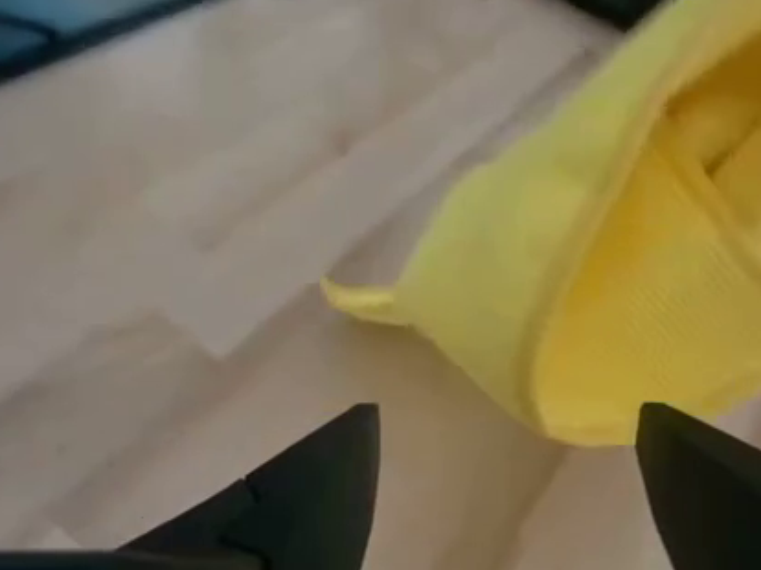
Does the extended centerline of the gripper come within 3 cm of the yellow towel at (688,265)? Reply YES or NO.
NO
What's the along-axis gap between the gripper tips and the yellow towel at (688,265)? Report lengths in cm. A rough figure will do. Reply in plain English.
Close to 5 cm.
